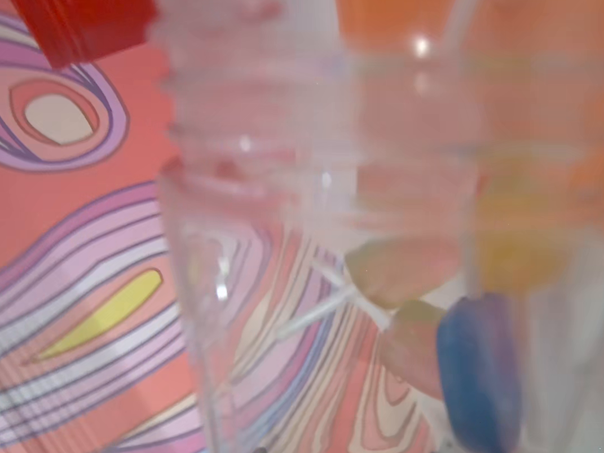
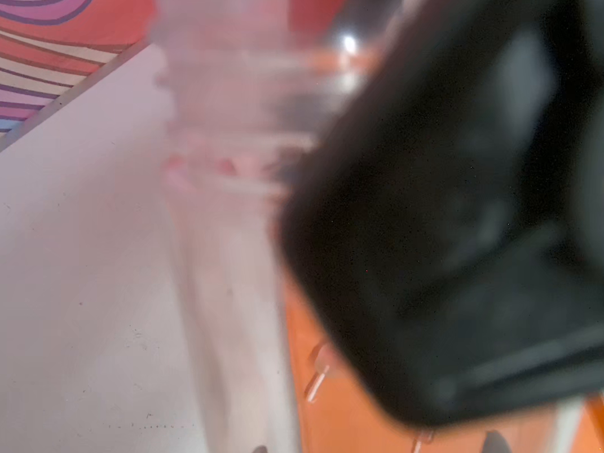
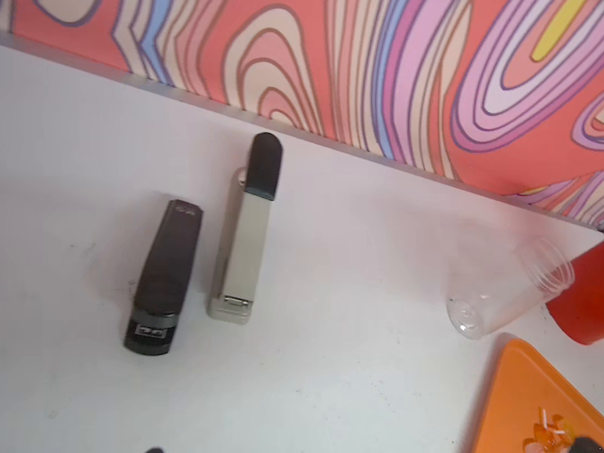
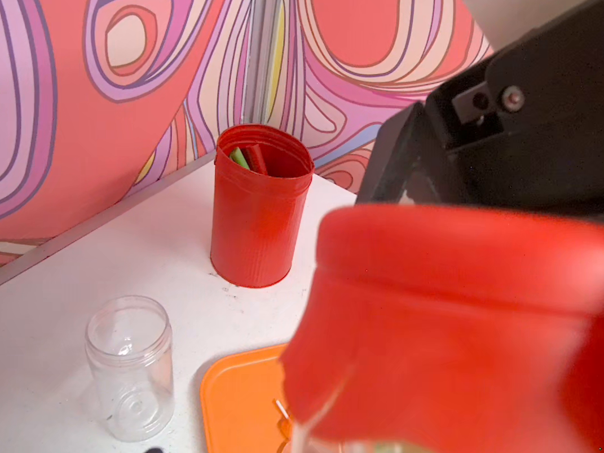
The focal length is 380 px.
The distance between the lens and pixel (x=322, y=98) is 720 mm.
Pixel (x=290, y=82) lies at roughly 735 mm from the camera.
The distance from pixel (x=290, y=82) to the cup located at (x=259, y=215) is 400 mm.
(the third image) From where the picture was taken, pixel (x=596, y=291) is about 429 mm away.
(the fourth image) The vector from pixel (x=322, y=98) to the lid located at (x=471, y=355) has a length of 717 mm.
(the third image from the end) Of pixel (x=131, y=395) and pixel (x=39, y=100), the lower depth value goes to pixel (x=131, y=395).
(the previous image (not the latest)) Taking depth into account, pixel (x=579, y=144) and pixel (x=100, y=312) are 663 mm apart.
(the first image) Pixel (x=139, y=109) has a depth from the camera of 486 mm.
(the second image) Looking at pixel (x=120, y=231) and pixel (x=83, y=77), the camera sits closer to pixel (x=120, y=231).
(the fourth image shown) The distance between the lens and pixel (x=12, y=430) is 327 mm.
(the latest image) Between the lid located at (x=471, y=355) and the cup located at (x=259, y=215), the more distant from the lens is the cup.
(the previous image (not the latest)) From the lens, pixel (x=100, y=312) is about 268 mm away.
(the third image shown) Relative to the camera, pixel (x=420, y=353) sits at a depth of 351 mm.
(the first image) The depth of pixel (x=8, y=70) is 466 mm.
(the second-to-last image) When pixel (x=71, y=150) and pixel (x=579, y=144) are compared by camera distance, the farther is pixel (x=579, y=144).
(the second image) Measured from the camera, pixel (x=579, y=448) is 230 mm away.
